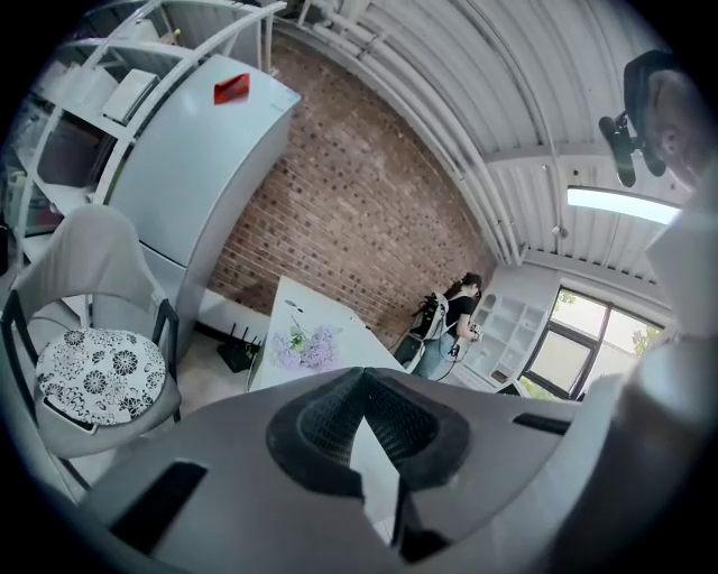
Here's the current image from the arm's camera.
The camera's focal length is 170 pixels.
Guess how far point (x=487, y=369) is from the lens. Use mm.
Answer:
Depth: 1929 mm.
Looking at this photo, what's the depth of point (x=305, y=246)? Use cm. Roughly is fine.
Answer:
Somewhere near 125 cm.
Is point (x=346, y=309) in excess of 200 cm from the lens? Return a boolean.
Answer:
False
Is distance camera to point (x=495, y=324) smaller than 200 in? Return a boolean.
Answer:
True
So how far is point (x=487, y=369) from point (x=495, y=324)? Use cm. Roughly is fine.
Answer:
About 67 cm, straight-line.
